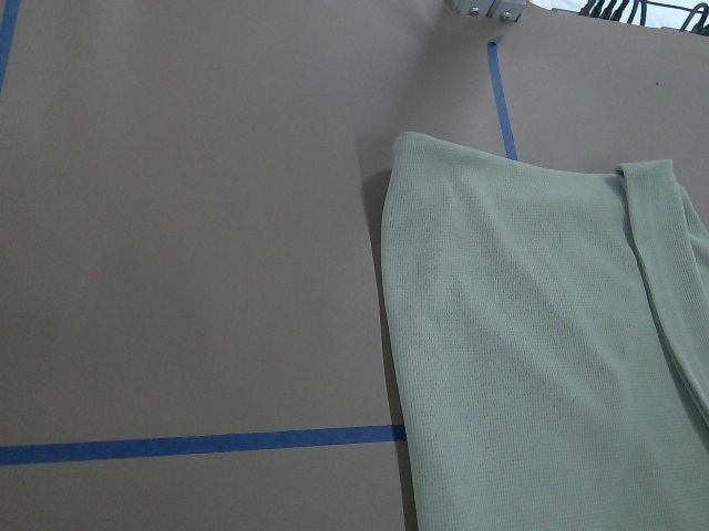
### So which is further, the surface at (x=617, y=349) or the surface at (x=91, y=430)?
The surface at (x=617, y=349)

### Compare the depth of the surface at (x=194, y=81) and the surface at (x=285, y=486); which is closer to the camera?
The surface at (x=285, y=486)

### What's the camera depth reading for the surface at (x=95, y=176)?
0.348 m

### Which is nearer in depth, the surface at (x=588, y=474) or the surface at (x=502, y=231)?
The surface at (x=588, y=474)

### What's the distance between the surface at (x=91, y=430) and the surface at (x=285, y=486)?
0.116 m

